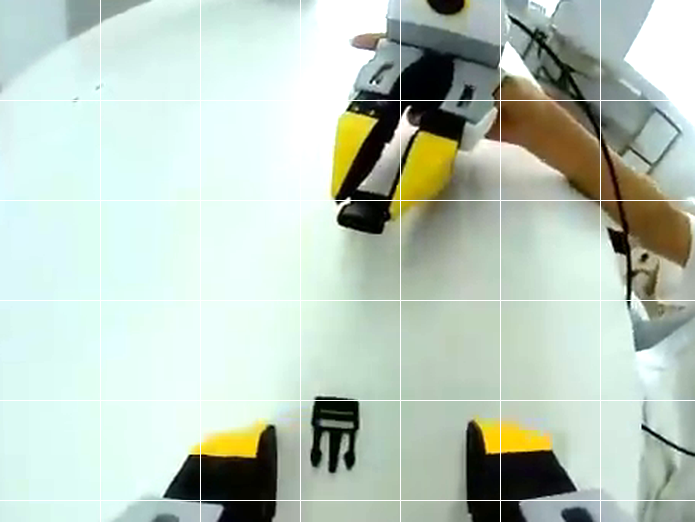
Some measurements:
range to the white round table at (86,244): 156 mm
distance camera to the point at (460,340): 157 mm
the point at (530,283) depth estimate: 185 mm
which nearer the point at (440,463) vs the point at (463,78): the point at (440,463)
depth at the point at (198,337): 139 mm
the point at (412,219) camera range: 199 mm
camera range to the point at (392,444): 124 mm
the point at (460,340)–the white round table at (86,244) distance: 231 mm
